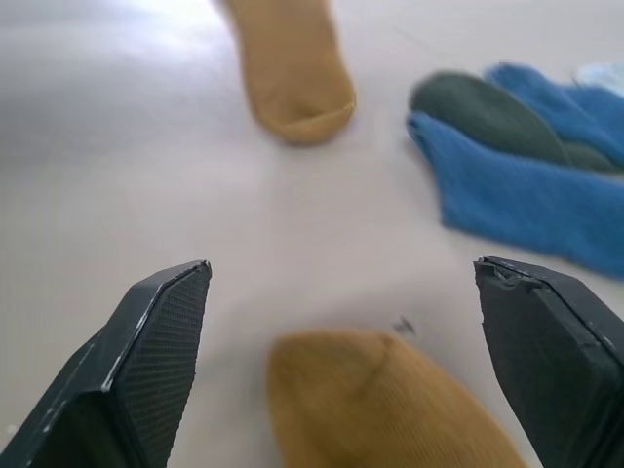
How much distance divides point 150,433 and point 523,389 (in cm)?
7.0

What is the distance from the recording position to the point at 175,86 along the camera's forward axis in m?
0.265

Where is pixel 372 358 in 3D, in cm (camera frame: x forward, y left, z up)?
(12.4, -2.2, -4.0)

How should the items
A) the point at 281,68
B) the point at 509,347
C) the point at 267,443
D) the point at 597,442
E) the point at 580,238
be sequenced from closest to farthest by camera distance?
the point at 597,442 → the point at 509,347 → the point at 267,443 → the point at 580,238 → the point at 281,68

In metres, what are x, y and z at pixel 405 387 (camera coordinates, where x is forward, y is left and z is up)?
(0.121, -0.032, -0.049)

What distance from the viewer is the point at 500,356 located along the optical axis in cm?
8.5

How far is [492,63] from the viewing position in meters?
0.337

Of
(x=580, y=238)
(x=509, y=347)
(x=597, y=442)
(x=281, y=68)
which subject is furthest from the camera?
(x=281, y=68)

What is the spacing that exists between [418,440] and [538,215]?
0.454 feet

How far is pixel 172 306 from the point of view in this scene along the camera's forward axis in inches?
3.02

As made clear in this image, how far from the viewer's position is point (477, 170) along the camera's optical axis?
0.205m

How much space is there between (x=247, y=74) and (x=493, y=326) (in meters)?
0.217

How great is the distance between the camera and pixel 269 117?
0.772ft

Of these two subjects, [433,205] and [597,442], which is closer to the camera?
[597,442]

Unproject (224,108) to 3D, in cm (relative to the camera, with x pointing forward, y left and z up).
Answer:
(25.2, 5.3, 8.3)

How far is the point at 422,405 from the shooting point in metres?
0.120

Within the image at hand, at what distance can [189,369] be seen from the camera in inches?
3.37

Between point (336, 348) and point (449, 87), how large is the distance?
0.190m

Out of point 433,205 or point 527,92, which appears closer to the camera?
point 433,205

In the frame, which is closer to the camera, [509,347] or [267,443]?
[509,347]

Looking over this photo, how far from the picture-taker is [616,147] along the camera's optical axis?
0.242m

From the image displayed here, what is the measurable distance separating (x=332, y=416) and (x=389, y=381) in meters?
0.021

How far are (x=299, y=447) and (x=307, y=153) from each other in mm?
157
